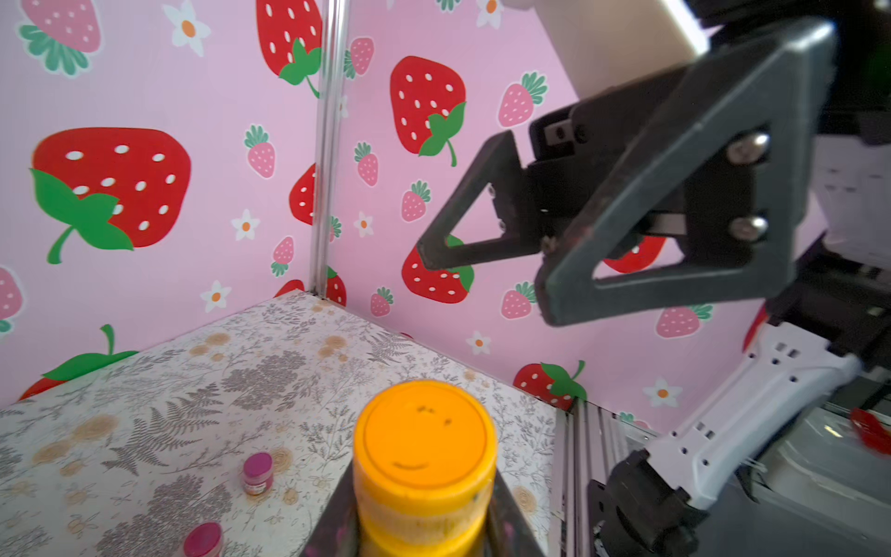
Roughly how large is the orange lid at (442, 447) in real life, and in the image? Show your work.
Real span ~ 3.0 cm
Opposite edges: (353, 447), (496, 447)
Span in pixels = 496 - 353 = 143 px
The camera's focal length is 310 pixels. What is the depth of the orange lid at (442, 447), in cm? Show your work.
Distance from the camera = focal length * real span / span in pixels = 310 * 3.0 / 143 = 6.5 cm
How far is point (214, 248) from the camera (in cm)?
59.5
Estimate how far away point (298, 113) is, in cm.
65.6
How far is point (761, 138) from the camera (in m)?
0.08
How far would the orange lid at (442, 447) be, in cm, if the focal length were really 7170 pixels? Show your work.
Distance from the camera = focal length * real span / span in pixels = 7170 * 3.0 / 143 = 150.4 cm
